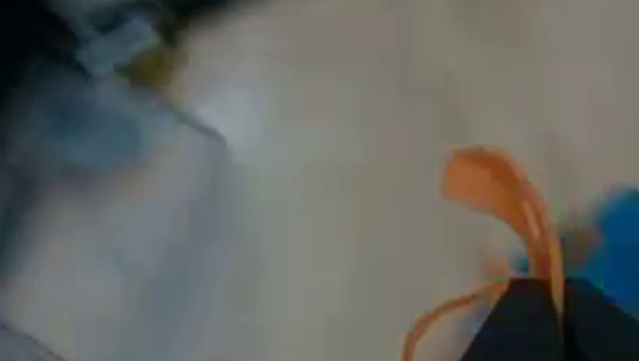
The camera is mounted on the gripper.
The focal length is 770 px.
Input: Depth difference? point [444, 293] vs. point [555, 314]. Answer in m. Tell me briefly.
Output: I'd say 0.268 m.
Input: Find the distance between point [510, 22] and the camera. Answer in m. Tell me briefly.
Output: 0.459 m from the camera.
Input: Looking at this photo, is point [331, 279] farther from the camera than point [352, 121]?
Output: no
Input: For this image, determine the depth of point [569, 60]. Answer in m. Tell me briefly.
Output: Roughly 0.409 m.
